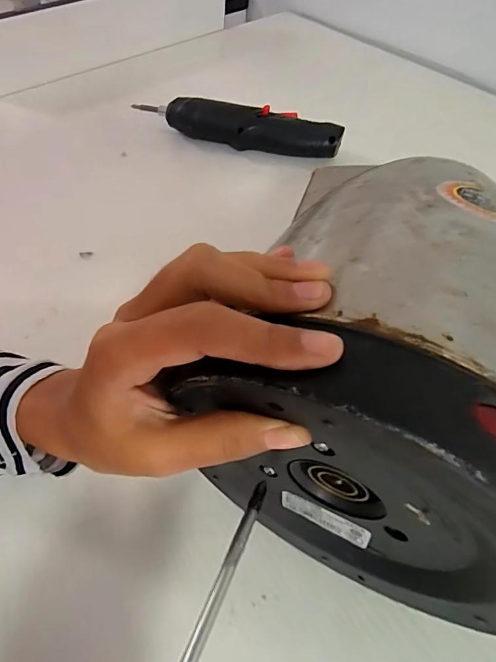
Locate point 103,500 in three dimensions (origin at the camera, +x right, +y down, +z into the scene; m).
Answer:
(-0.087, 0.096, 0.236)

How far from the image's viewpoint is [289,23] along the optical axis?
0.627m

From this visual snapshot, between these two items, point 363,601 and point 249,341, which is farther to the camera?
point 363,601

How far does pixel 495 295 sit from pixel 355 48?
620 mm

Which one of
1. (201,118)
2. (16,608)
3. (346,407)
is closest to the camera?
(346,407)

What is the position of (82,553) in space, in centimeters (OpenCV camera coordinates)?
(-9.4, 11.9, 22.4)

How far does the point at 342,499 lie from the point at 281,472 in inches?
1.04

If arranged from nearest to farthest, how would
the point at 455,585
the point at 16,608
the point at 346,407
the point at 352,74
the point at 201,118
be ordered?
the point at 346,407
the point at 455,585
the point at 16,608
the point at 201,118
the point at 352,74

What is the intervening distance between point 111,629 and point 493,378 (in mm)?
212

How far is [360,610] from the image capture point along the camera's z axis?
22.6 cm

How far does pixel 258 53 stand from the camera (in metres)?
0.581

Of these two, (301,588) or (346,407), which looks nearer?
(346,407)

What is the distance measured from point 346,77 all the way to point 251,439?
629 millimetres

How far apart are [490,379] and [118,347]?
0.106 metres

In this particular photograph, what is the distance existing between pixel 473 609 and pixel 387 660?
68 mm

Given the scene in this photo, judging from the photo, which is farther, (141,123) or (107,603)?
(141,123)

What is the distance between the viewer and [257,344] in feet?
0.383

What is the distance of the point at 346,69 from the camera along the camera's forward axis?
57.8 centimetres

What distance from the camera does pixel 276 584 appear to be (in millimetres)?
227

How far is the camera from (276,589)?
226 millimetres

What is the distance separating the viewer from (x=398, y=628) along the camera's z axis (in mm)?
226

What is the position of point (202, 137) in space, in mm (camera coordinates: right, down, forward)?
(-55, -226, 420)

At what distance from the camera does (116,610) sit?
8.47 inches
